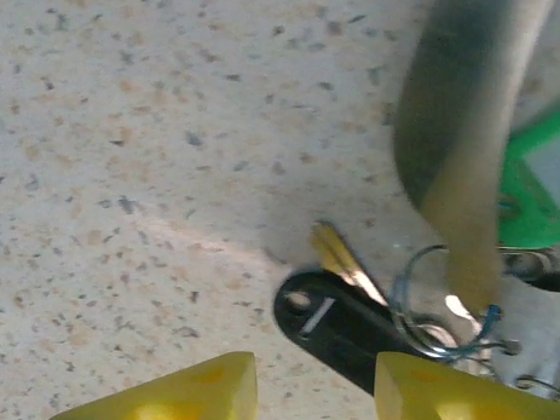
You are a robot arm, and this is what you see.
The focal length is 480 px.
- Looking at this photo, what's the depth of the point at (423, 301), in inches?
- Roughly 4.4 inches
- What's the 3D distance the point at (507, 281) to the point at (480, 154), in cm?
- Roughly 3.1 centimetres
